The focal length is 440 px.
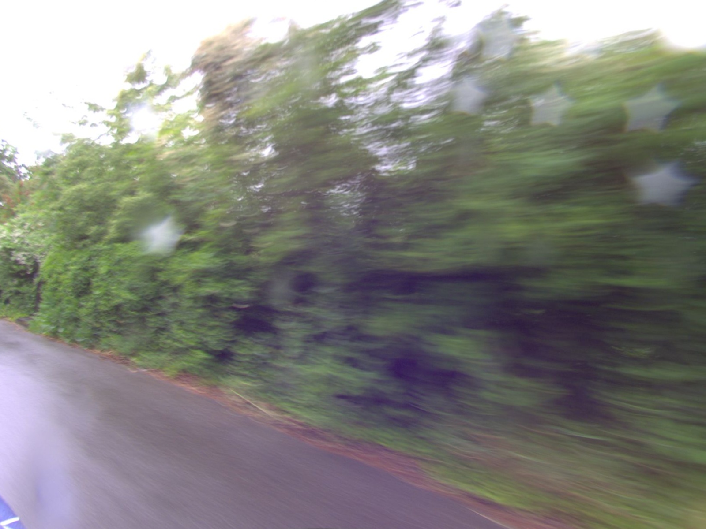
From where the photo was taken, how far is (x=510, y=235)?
250 cm

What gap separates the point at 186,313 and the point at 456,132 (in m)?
4.41

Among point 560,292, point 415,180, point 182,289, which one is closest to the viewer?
point 560,292

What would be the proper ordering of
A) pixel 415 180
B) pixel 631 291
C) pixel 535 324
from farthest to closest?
pixel 535 324 > pixel 415 180 > pixel 631 291

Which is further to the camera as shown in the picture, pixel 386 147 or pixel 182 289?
pixel 182 289

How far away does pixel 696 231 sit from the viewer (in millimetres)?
2396

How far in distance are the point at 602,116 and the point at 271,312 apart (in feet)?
12.2

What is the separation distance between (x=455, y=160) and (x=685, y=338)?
1.53m

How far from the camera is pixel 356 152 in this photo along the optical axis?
308 centimetres

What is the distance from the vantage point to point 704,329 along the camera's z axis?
2440 mm

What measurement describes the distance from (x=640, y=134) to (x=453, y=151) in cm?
97

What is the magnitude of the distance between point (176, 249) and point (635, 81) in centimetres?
620

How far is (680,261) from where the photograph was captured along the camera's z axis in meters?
2.28

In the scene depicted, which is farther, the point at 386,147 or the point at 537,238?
the point at 386,147

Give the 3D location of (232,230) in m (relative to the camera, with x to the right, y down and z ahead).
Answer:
(-1.52, -0.42, 5.46)

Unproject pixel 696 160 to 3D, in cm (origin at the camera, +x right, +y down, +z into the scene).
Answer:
(184, -55, 250)

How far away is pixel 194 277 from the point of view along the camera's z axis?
18.8 ft

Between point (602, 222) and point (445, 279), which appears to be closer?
point (602, 222)

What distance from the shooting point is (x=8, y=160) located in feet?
242

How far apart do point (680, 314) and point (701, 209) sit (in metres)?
0.54

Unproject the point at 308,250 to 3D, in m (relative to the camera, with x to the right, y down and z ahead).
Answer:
(-0.37, -0.12, 3.63)

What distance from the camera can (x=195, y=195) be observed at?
20.1 feet

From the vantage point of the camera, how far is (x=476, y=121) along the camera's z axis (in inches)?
102
